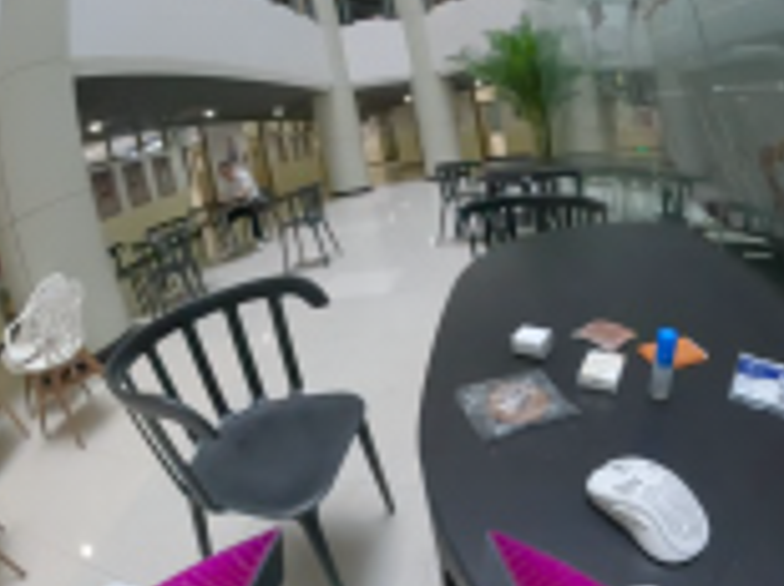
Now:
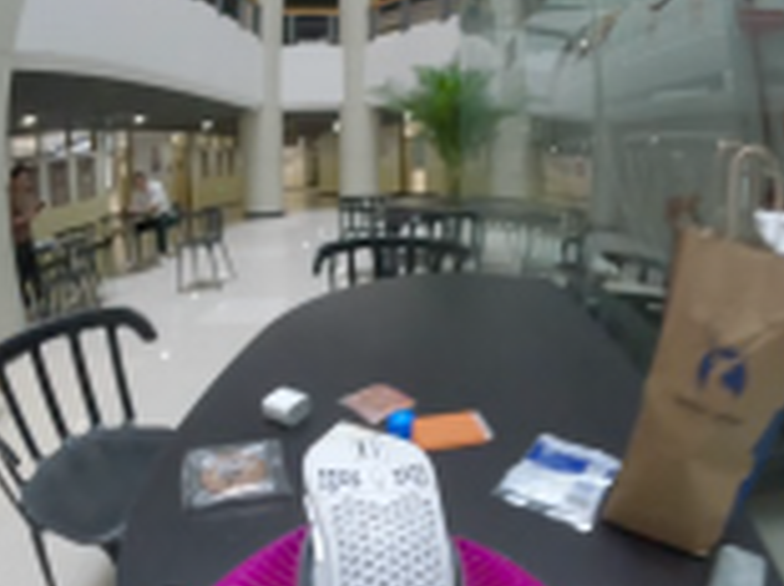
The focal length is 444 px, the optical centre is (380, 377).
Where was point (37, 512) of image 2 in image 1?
[214, 491]
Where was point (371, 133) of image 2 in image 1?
[446, 102]
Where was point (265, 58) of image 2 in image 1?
[326, 39]
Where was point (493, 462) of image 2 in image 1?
[716, 376]
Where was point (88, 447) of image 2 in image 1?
[254, 421]
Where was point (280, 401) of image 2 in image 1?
[530, 337]
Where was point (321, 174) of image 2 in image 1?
[398, 147]
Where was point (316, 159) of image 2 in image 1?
[390, 133]
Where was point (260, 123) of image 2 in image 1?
[333, 103]
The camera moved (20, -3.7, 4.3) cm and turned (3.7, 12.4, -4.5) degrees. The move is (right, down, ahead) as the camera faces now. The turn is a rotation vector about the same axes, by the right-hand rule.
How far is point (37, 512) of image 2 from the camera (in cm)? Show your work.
In image 1: (214, 491)
Lens distortion: too large to triangulate
Depth by eye ≈ 72.6 cm
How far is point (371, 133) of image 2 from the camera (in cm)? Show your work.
In image 1: (446, 102)
Lens distortion: too large to triangulate
Depth by eye ≈ 693.3 cm
